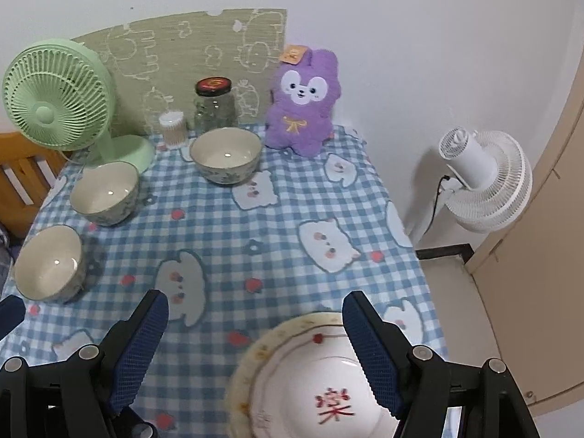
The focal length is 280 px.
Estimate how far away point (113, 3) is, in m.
0.385
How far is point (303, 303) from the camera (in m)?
0.360
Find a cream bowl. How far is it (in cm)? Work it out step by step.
Position in the image: (224, 154)
Edges: (190, 156), (259, 156)
Span in the image = 259 - 190 = 69 px
True span: about 12.0 cm
Depth = focal length * true span / span in the image = 280 * 12.0 / 69 = 48.7 cm
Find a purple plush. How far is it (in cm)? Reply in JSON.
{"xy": [306, 88], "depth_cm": 48.8}
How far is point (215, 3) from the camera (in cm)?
42.2
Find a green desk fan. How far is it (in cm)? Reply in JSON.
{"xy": [58, 85], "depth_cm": 30.1}
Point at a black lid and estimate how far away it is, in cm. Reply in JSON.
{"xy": [211, 85], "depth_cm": 49.2}
